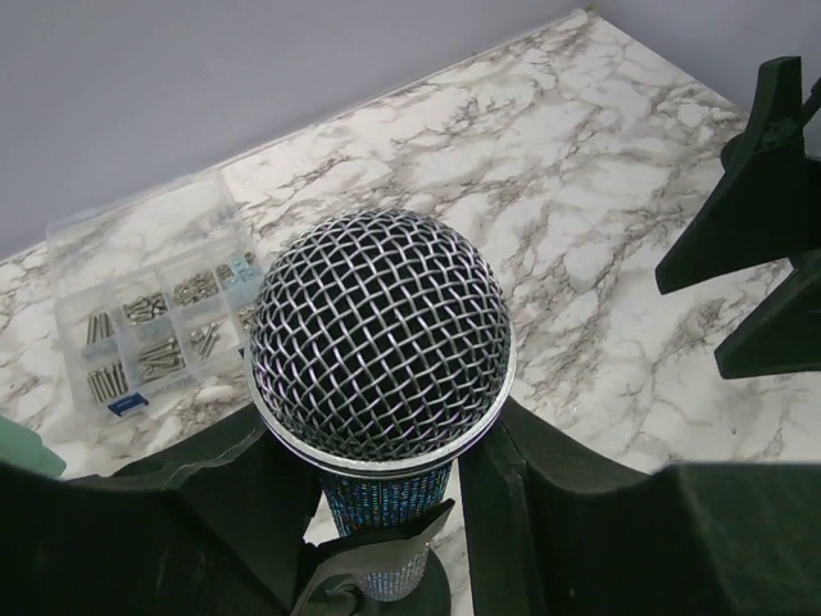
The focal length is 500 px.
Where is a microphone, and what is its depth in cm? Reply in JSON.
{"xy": [380, 365], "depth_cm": 8.8}
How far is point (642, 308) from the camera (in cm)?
54.4
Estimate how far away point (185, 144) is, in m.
0.601
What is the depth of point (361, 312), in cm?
9.0
